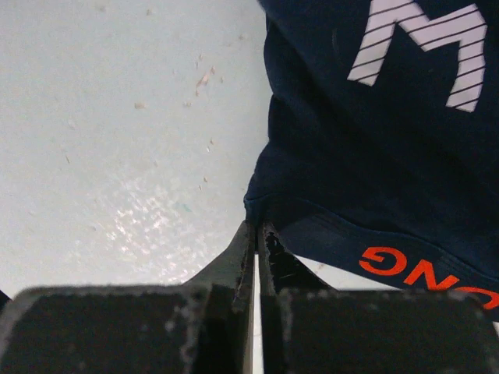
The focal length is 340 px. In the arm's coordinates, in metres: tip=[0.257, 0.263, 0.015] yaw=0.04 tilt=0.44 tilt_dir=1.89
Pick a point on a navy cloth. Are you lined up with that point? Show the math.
Navy cloth: at (461, 177)
Going straight down, the gripper lands at: (257, 227)
Error right in the picture ≈ 0.077 m
Error up in the picture ≈ 0.031 m
Picture right, in the arm's axes = (cos(yaw), sin(yaw)) = (cos(0.04), sin(0.04)) = (0.999, 0.040)
Picture up, in the arm's axes = (-sin(yaw), cos(yaw)) = (-0.040, 0.999)
Move = error right × picture right + error up × picture up = 0.077 × (0.999, 0.040) + 0.031 × (-0.040, 0.999) = (0.076, 0.034) m
Goal = tip + move = (0.257, 0.263) + (0.076, 0.034) = (0.333, 0.297) m
Distance to move = √(0.076² + 0.034²) = 0.083 m
Lined up (within 0.02 m)? 0.083 ≥ 0.02, so no
